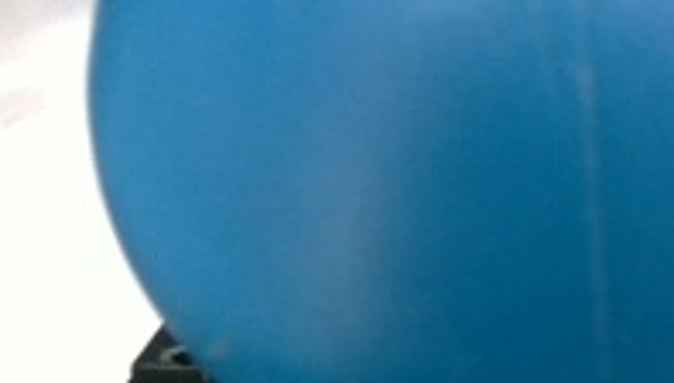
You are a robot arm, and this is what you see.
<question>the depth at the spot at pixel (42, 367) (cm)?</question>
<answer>23.5</answer>
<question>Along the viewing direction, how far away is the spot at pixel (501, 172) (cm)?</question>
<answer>4.5</answer>
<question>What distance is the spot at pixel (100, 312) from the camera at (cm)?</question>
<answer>24.9</answer>
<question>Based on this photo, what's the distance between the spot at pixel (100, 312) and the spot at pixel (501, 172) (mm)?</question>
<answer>225</answer>
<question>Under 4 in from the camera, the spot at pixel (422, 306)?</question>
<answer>Yes</answer>
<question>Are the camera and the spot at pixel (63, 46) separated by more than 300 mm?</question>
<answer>Yes</answer>
